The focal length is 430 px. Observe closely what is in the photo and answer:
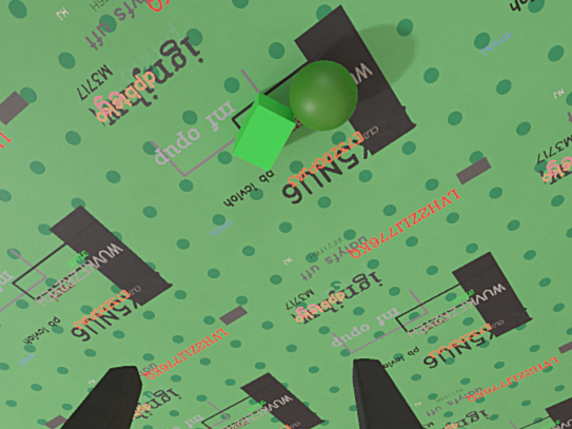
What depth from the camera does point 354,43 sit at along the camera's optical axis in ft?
0.839

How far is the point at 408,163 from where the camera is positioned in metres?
0.296

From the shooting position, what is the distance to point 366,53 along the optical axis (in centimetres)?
25.9

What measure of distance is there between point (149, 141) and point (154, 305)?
13.9 centimetres

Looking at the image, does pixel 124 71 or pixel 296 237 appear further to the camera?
pixel 296 237

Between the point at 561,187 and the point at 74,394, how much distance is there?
441mm

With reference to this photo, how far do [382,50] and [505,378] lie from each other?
0.332m

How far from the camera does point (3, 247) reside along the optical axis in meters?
0.318

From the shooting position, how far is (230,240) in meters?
0.322

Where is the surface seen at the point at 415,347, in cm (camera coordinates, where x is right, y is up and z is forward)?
(11.5, -11.7, 38.6)

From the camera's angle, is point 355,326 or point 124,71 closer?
point 124,71

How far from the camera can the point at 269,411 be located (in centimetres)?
42.2

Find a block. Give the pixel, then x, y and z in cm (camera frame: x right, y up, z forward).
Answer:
[263,132], at (-1.3, 4.8, 25.2)

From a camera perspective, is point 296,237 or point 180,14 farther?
point 296,237

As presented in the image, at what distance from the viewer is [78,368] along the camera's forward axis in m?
0.382

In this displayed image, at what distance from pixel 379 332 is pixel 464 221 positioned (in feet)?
0.399

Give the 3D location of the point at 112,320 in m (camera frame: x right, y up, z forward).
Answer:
(-0.142, -0.087, 0.357)

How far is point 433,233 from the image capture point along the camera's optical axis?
0.326 meters

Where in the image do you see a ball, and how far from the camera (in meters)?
[323, 95], 0.231 meters
